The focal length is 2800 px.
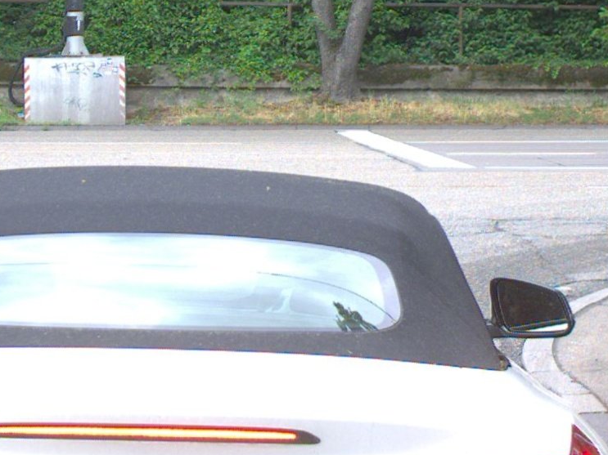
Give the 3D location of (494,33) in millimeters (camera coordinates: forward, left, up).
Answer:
(41479, -2817, 2851)

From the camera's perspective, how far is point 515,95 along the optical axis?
134 ft

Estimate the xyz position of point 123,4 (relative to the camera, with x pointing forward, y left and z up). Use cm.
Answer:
(4094, 263, 325)

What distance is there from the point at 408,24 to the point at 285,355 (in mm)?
36215

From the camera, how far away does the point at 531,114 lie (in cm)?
3974

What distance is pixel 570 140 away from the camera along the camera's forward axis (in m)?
35.9

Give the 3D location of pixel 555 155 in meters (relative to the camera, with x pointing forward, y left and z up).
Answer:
(32.38, -2.89, 0.82)

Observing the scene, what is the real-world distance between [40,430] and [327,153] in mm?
28054

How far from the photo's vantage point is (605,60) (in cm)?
4148

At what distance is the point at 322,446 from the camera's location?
470cm

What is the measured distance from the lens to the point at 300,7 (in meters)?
41.2

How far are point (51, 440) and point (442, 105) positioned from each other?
35509mm

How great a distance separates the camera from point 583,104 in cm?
4080

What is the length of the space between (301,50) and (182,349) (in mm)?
36395

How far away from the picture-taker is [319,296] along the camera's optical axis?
543 cm

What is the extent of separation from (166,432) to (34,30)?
36849 millimetres

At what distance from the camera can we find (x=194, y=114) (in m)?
40.1

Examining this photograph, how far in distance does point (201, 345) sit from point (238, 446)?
61 centimetres
